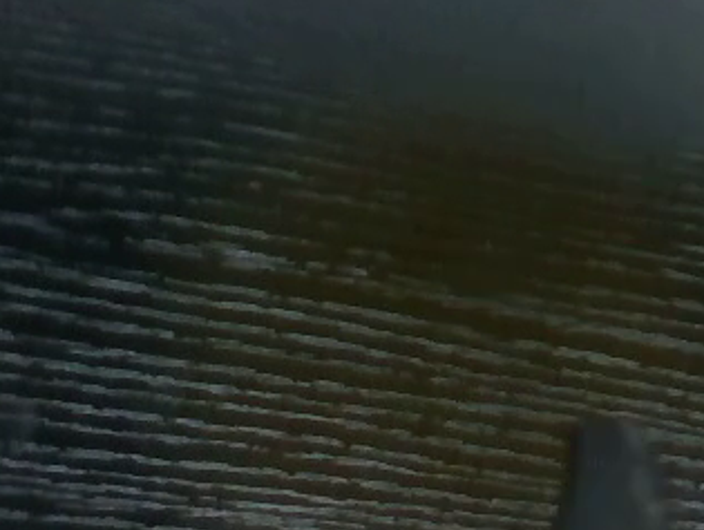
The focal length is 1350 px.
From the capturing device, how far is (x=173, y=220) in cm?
30.0

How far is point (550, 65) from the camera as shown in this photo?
0.335 metres

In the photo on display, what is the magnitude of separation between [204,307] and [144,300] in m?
0.013

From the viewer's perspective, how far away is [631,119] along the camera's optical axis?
1.117 feet

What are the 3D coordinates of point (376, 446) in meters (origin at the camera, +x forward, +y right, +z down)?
(0.308, 0.006, 0.041)

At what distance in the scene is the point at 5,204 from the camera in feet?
0.950

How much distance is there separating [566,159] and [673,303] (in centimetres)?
4.6

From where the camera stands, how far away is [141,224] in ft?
0.977

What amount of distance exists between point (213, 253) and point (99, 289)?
1.01 inches

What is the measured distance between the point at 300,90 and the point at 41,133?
0.059 meters

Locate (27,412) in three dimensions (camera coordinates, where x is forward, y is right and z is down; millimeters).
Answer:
(286, -66, 30)

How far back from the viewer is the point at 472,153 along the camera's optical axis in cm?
32.5

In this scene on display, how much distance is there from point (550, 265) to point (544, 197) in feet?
0.055

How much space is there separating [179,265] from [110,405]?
0.033 meters

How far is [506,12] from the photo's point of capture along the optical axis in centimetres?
33.4

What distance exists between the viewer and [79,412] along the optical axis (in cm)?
28.9

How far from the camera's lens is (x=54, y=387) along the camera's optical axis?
288mm

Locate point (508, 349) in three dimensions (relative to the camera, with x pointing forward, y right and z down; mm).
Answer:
(321, 37, 20)
